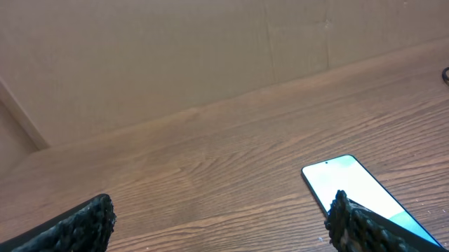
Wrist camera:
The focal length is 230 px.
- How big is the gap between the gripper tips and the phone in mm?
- 252 mm.
